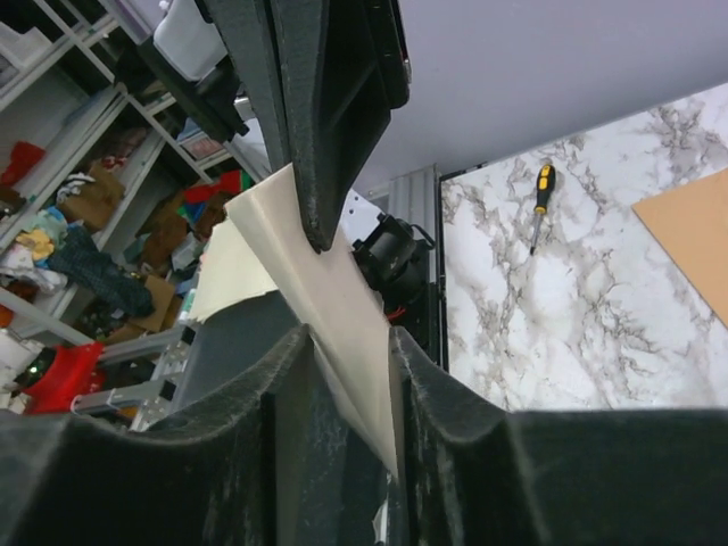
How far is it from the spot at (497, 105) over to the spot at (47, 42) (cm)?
236.3 cm

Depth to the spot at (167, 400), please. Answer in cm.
79.5 cm

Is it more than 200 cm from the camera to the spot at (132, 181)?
yes

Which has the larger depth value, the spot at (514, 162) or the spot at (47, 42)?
the spot at (47, 42)

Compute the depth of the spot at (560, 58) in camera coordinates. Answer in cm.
66.9 cm

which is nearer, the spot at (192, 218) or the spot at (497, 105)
the spot at (497, 105)

